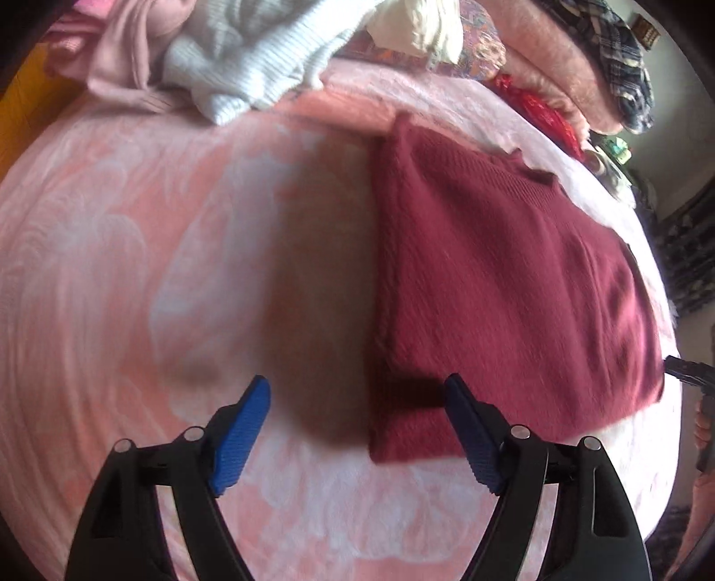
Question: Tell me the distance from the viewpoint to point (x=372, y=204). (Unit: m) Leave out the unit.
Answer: 0.195

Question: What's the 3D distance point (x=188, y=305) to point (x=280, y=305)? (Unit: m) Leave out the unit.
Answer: 0.056

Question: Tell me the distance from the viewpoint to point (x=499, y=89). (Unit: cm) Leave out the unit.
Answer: 43.6

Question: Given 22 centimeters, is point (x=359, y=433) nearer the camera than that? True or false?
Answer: true

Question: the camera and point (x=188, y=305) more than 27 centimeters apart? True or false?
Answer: false

